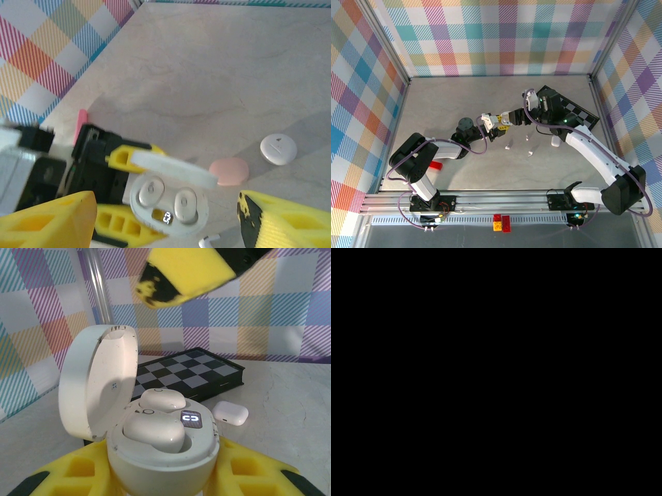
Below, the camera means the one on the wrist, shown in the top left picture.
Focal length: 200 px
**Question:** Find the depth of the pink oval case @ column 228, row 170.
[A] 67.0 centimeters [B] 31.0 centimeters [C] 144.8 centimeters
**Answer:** B

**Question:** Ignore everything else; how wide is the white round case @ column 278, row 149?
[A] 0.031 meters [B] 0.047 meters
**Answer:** B

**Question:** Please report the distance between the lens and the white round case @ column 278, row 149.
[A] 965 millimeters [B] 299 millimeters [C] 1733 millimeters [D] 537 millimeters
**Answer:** B

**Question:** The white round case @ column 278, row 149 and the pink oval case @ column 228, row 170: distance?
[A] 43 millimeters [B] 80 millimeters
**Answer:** B

